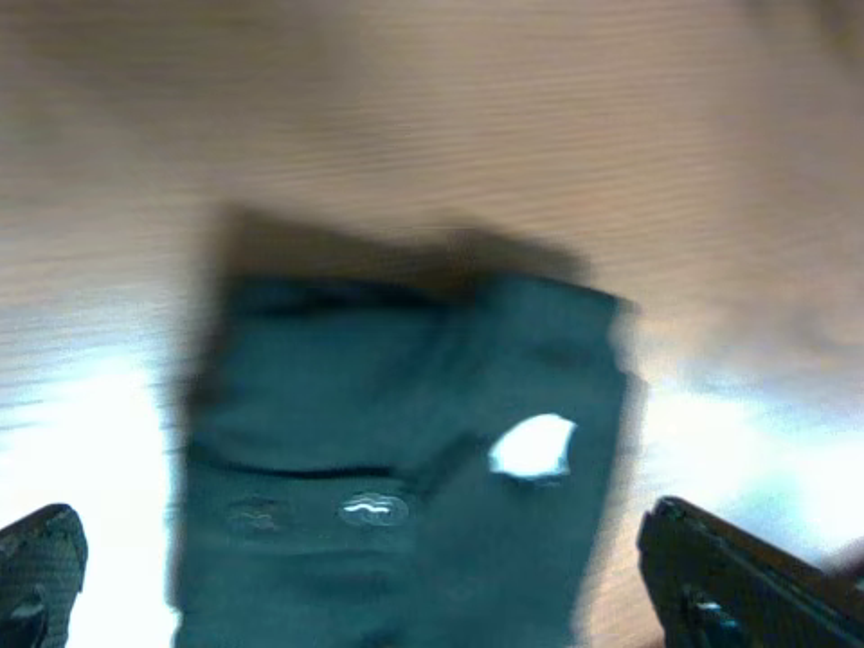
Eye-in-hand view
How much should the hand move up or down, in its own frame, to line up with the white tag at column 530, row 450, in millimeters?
It's 87 millimeters down.
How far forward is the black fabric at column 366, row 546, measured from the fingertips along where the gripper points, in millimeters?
Still 97 millimeters.
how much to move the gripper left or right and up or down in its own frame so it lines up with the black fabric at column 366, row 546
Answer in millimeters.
Shift 2 millimeters right and 107 millimeters down.
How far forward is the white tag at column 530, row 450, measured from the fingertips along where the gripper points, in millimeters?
Still 132 millimeters.
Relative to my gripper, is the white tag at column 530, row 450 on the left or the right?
Hmm, right.
